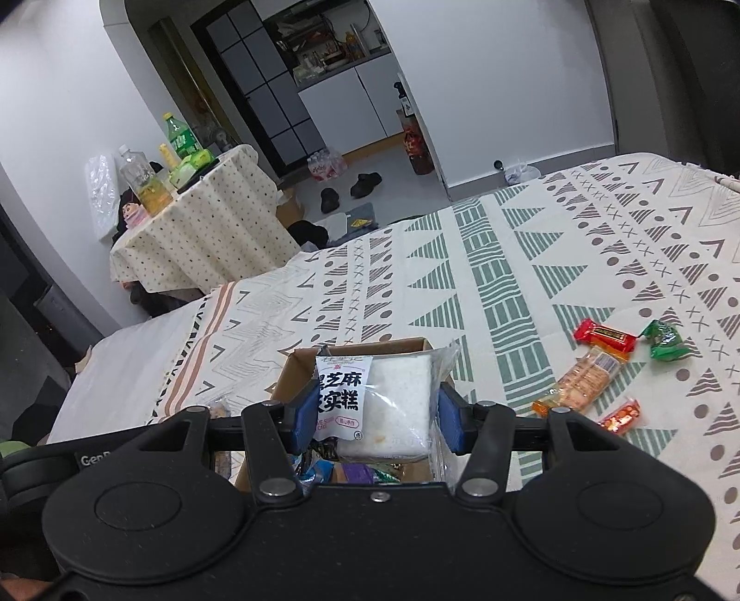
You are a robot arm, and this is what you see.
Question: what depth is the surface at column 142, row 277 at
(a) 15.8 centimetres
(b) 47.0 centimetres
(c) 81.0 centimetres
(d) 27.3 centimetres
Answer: c

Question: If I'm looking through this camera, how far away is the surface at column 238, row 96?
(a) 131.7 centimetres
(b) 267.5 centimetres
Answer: b

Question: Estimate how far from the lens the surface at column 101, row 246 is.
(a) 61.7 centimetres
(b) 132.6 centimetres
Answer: b

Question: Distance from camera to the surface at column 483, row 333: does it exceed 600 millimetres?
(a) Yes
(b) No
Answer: b

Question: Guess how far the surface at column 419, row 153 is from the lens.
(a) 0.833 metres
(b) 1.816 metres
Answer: b

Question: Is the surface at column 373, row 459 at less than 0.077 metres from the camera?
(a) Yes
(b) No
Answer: b

